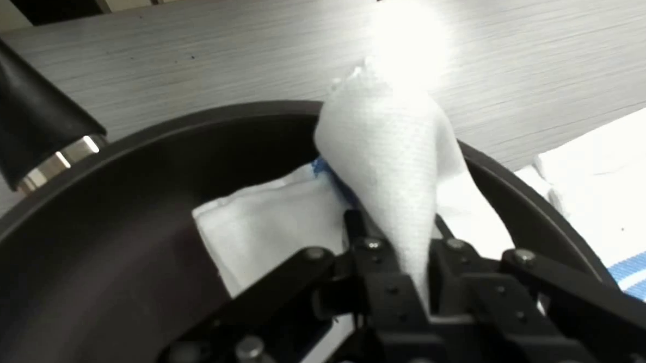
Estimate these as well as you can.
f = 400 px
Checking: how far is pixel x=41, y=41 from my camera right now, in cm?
21.5 cm from the camera.

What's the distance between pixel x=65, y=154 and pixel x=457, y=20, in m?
Just about 0.227 m.

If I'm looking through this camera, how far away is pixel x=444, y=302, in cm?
Pixel x=444, y=302 sits about 11.6 cm away.

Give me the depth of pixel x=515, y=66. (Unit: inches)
Roughly 9.8 in.

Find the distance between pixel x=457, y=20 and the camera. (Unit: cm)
Around 25.1 cm.

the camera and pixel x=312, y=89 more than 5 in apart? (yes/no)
yes

